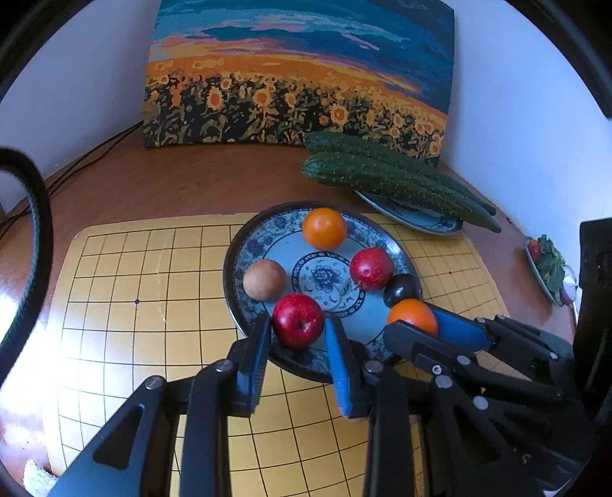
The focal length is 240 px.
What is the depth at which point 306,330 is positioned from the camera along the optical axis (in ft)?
0.39

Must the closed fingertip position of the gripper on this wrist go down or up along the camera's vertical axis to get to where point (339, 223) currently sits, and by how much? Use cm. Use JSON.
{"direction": "up", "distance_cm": 6.2}

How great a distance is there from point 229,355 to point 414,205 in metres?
0.27

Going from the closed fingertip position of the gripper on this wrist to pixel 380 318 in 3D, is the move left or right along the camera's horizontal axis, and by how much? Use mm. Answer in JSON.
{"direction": "right", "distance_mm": 62}

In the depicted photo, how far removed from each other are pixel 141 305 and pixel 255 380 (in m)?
0.11

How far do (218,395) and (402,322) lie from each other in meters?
0.10

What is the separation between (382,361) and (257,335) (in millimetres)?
85

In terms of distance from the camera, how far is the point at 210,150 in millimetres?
269

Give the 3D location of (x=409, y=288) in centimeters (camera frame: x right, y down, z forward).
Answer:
(7.8, 1.9, 14.8)

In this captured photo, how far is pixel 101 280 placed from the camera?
13.5 centimetres

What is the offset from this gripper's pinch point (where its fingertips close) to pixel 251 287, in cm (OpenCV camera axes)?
(-2.6, -1.9, 0.7)

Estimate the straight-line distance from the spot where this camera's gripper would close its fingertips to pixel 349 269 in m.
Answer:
0.06

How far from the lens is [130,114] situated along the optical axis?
0.833 feet

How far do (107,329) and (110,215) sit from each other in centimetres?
12.5

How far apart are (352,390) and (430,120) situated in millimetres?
432

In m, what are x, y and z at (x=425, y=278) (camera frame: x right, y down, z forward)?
(0.123, 0.016, 0.198)

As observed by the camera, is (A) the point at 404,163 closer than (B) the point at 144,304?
No

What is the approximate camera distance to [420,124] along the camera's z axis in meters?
0.31

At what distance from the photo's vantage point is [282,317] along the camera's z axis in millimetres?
120

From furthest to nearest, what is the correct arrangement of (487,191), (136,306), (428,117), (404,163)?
(487,191), (428,117), (404,163), (136,306)

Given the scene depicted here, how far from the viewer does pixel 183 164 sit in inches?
9.49

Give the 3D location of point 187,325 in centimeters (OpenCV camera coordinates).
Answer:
(-6.9, 4.1, 13.5)

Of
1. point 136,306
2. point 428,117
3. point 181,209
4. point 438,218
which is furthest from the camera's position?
point 428,117

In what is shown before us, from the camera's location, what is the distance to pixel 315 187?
252 mm

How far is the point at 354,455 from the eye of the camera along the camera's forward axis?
0.10 m

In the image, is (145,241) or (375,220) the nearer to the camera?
(145,241)

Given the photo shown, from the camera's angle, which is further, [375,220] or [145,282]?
[375,220]
